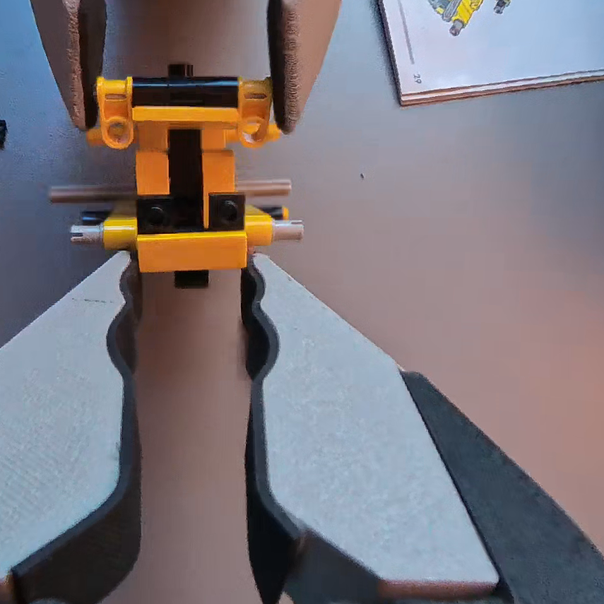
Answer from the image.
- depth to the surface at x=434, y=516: 75 millimeters
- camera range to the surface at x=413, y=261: 219 millimeters
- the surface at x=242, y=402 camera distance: 196 millimeters
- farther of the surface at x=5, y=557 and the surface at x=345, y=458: the surface at x=345, y=458
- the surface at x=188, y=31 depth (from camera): 212 millimeters
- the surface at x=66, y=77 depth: 121 millimeters
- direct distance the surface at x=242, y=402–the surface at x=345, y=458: 119 millimeters
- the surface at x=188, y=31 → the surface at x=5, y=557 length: 202 millimeters
